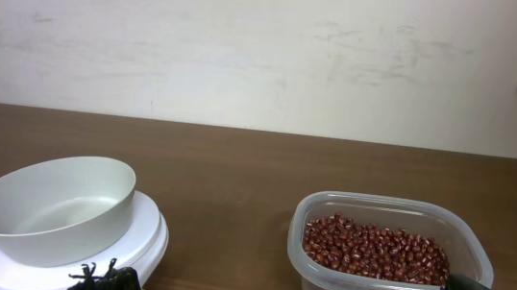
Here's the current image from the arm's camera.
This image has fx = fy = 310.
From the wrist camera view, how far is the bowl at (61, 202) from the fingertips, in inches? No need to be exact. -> The gap is 13in.
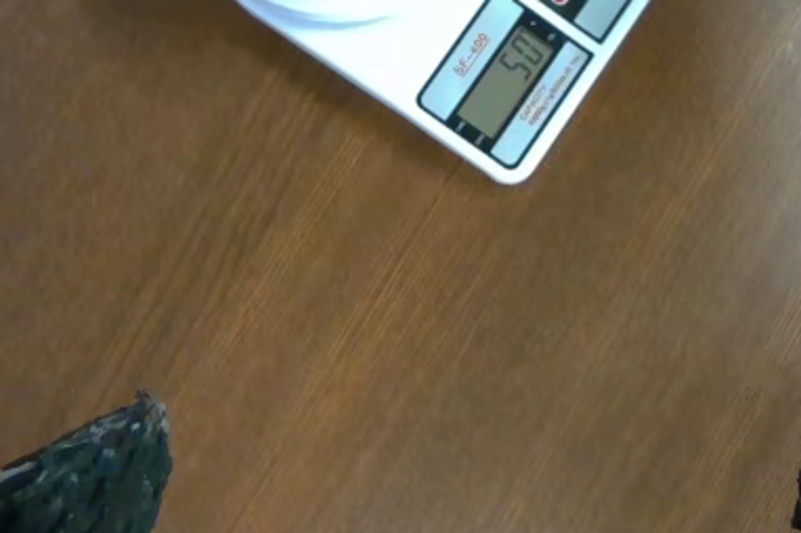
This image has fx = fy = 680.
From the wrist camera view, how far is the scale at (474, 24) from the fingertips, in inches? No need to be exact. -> The gap is 10in.
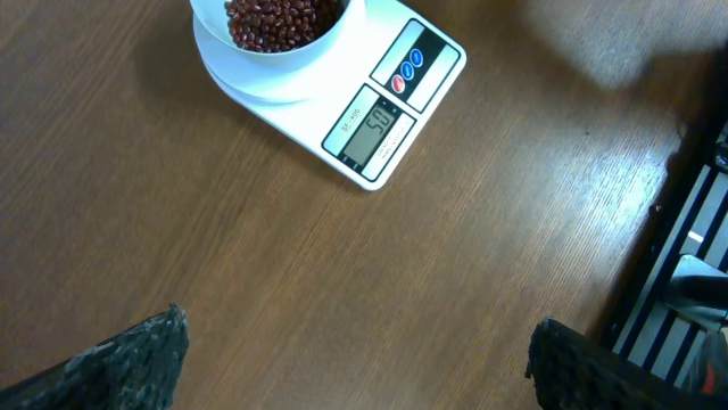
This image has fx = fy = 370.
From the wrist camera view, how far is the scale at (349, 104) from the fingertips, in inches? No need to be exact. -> The gap is 10in.
